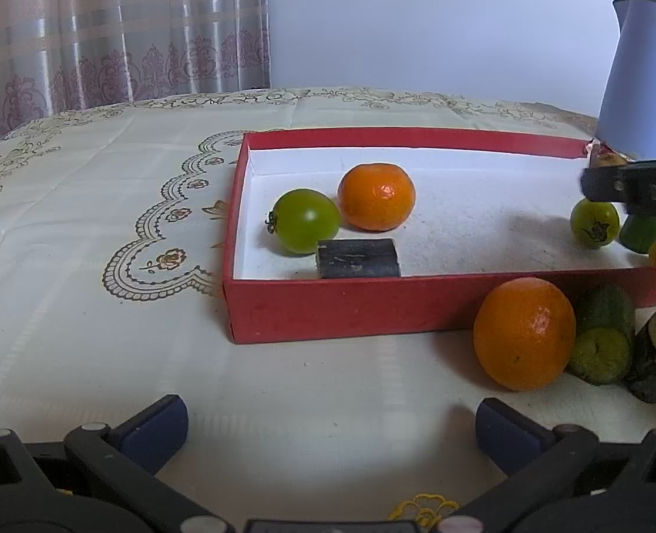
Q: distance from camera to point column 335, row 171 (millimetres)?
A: In this image, the depth of point column 335, row 171 is roughly 326 mm.
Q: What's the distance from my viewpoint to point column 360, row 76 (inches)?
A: The range from the camera to point column 360, row 76 is 45.7 in.
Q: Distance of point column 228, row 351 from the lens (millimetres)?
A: From the viewpoint of this photo, point column 228, row 351 is 177 mm away.
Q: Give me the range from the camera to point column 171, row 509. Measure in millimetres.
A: Looking through the camera, point column 171, row 509 is about 62 mm away.
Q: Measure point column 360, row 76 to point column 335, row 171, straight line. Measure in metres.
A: The distance of point column 360, row 76 from point column 335, row 171 is about 0.963 m.
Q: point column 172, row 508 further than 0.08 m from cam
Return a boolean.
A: False
